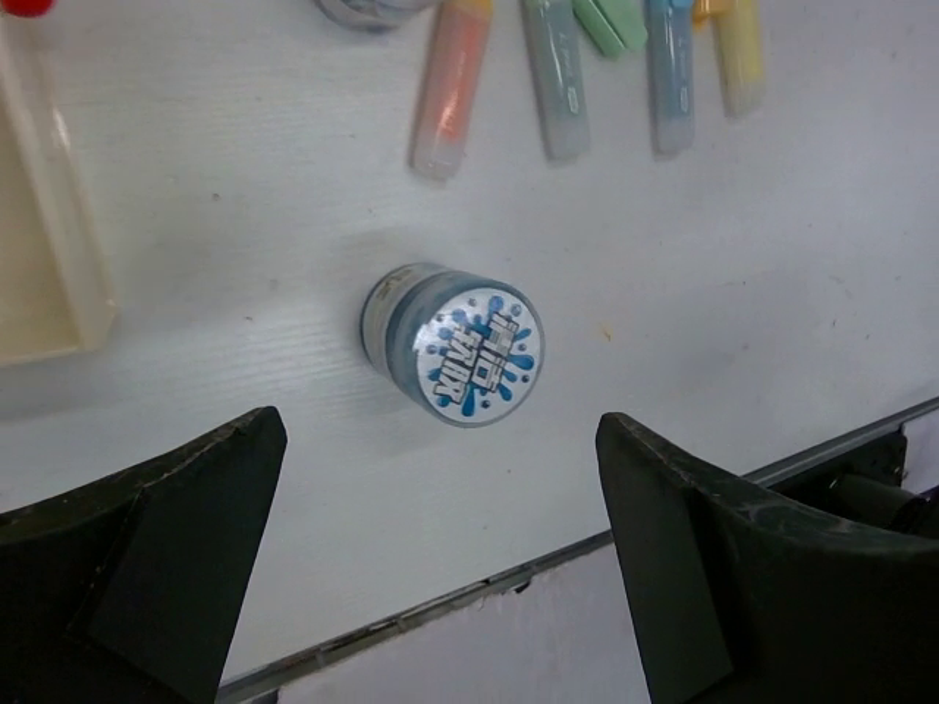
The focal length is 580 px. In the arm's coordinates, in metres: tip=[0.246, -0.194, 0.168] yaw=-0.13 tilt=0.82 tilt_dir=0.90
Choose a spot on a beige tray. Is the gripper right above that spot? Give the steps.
Beige tray: at (74, 316)
Going straight down, the gripper lands at: (303, 336)
Offset right in the image ≈ -0.085 m
Offset up in the image ≈ 0.024 m
Image right, in the arm's axes = (cos(yaw), sin(yaw)) = (cos(-0.13), sin(-0.13)) = (0.992, -0.130)
Image up, in the arm's axes = (-sin(yaw), cos(yaw)) = (0.130, 0.992)
Move = offset right · image right + offset up · image up = -0.085 · (0.992, -0.130) + 0.024 · (0.130, 0.992) = (-0.081, 0.035) m
Goal = tip + move = (0.246, -0.194) + (-0.081, 0.035) = (0.165, -0.159) m
Length of the move = √((-0.081)² + 0.035²) = 0.088 m
Lined up (within 0.02 m)? 0.088 ≥ 0.02, so no
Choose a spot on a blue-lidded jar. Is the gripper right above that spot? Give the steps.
Blue-lidded jar: at (455, 336)
Going straight down, the gripper lands at: (303, 336)
Offset right in the image ≈ 0.045 m
Offset up in the image ≈ 0.007 m
Image right, in the arm's axes = (cos(yaw), sin(yaw)) = (cos(-0.13), sin(-0.13)) = (0.992, -0.130)
Image up, in the arm's axes = (-sin(yaw), cos(yaw)) = (0.130, 0.992)
Move = offset right · image right + offset up · image up = 0.045 · (0.992, -0.130) + 0.007 · (0.130, 0.992) = (0.046, 0.001) m
Goal = tip + move = (0.246, -0.194) + (0.046, 0.001) = (0.292, -0.193) m
Length of the move = √(0.046² + 0.001²) = 0.046 m
Lined up (within 0.02 m)? 0.046 ≥ 0.02, so no
